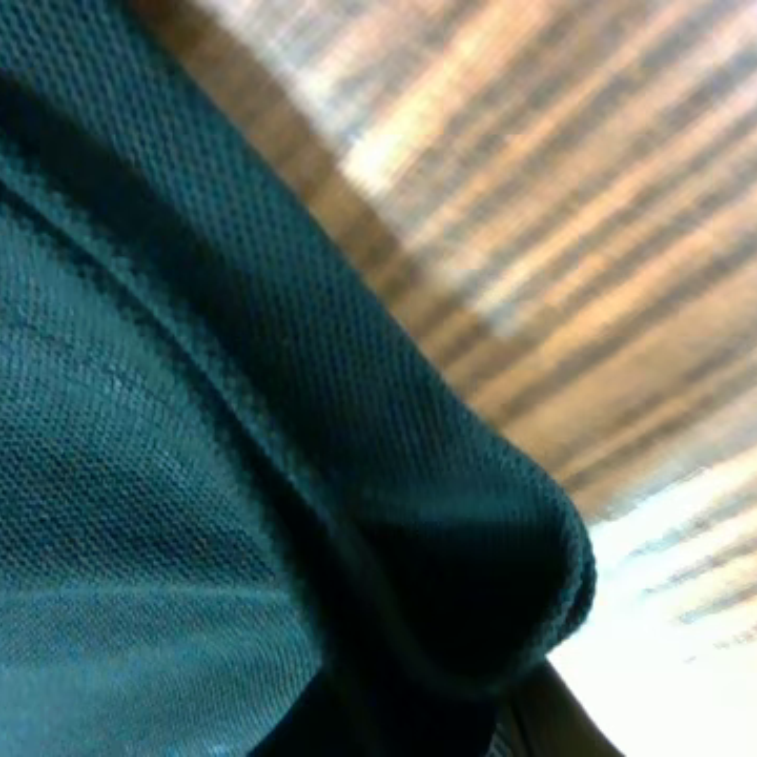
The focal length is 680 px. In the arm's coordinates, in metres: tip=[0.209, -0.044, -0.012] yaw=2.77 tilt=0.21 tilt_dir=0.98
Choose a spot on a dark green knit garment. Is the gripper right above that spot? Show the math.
Dark green knit garment: at (156, 516)
Spot straight below the gripper: (437, 607)
Error right in the image: about -0.039 m
Error up in the image: about 0.014 m
Image right, in the arm's axes = (cos(yaw), sin(yaw)) = (cos(2.77), sin(2.77)) = (-0.932, 0.363)
Image up, in the arm's axes = (-sin(yaw), cos(yaw)) = (-0.363, -0.932)
Move = error right * image right + error up * image up = -0.039 * (-0.932, 0.363) + 0.014 * (-0.363, -0.932) = (0.031, -0.027) m
Goal = tip + move = (0.209, -0.044) + (0.031, -0.027) = (0.240, -0.071) m
Distance to move = sqrt(0.031^2 + (-0.027)^2) = 0.041 m
Lined up (within 0.02 m)? 0.041 >= 0.02, so no
